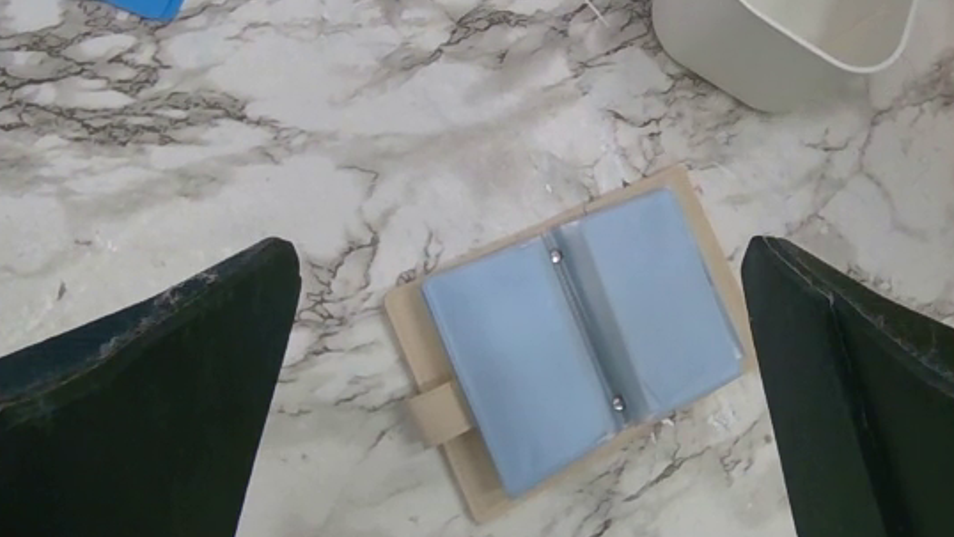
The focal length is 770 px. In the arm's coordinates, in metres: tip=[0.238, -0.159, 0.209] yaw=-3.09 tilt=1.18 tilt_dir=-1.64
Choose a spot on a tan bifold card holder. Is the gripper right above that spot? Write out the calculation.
Tan bifold card holder: at (437, 406)
Going straight down, the gripper lands at: (408, 326)
Offset right in the image: about 0.013 m
Offset up in the image: about -0.033 m
Image right, in the arm's axes = (cos(yaw), sin(yaw)) = (cos(-3.09), sin(-3.09)) = (-0.999, -0.052)
Image up, in the arm's axes = (-sin(yaw), cos(yaw)) = (0.052, -0.999)
Move = offset right * image right + offset up * image up = 0.013 * (-0.999, -0.052) + (-0.033) * (0.052, -0.999) = (-0.015, 0.032) m
Target = tip + move = (0.238, -0.159) + (-0.015, 0.032) = (0.223, -0.127) m
Length of the move = sqrt((-0.015)^2 + 0.032^2) = 0.035 m
Lined up (within 0.02 m)? 0.035 >= 0.02, so no
